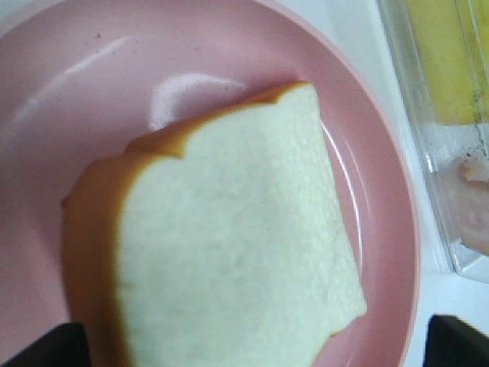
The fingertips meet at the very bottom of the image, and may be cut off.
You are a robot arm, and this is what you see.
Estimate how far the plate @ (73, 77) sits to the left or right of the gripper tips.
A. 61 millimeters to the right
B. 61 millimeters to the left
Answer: B. 61 millimeters to the left
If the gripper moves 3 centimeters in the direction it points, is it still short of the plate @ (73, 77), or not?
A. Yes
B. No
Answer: A. Yes
